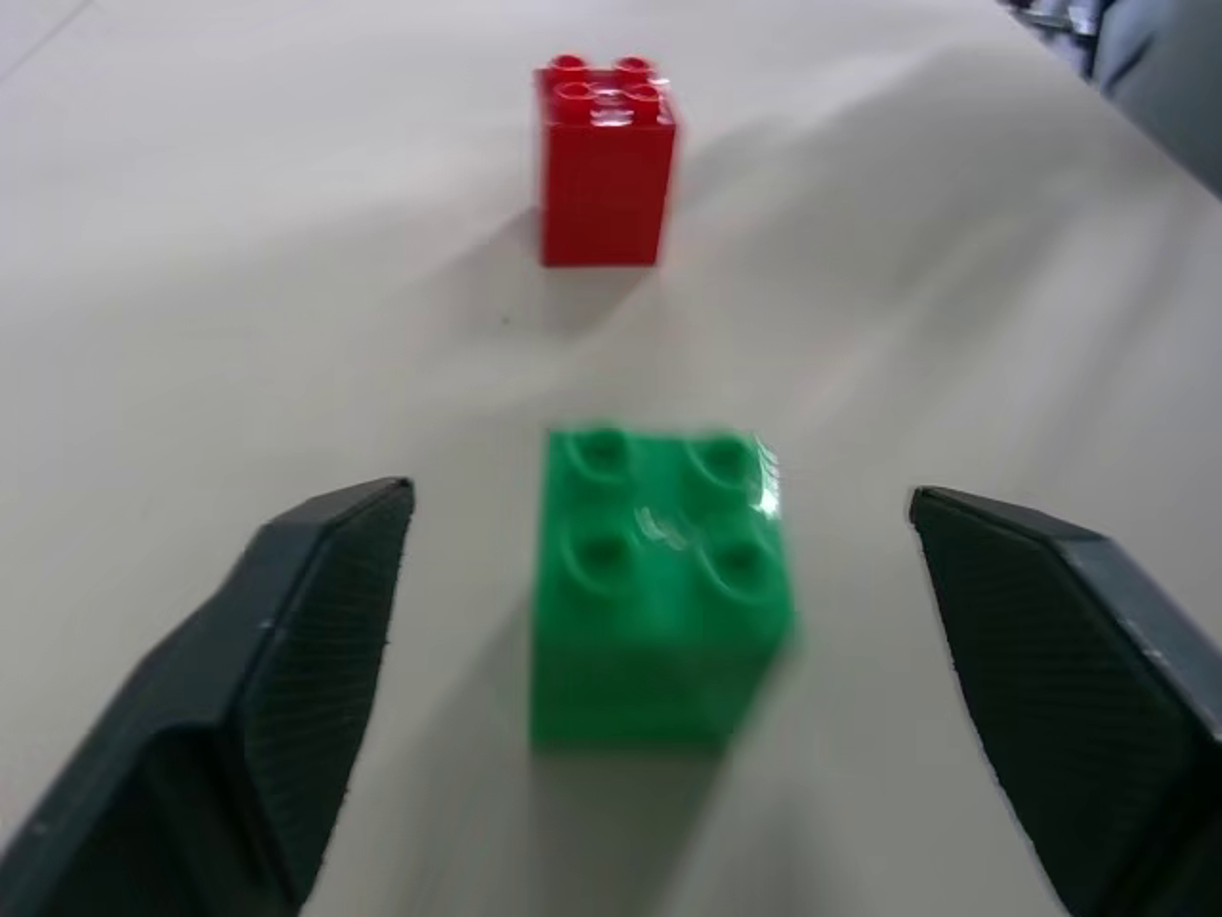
Q: How big is the red cube at pixel (606, 159) along its longest side? (Unit: millimetres) Tell me briefly.
A: Approximately 48 mm.
Q: Can u tell how long the green cube at pixel (657, 583) is
(Unit: millimetres) Tell me briefly.
A: Somewhere around 46 mm.
Q: Judging by the image, how wide do you think the green cube at pixel (657, 583) is? (Unit: millimetres) Tell me briefly.
A: 31 mm
Q: Measure the width of the red cube at pixel (606, 159) from the image. (Unit: millimetres) Tell me briefly.
A: 31 mm or so.
Q: Farther one, the red cube at pixel (606, 159) or the green cube at pixel (657, 583)? Answer in a sentence.
A: It would be the red cube.
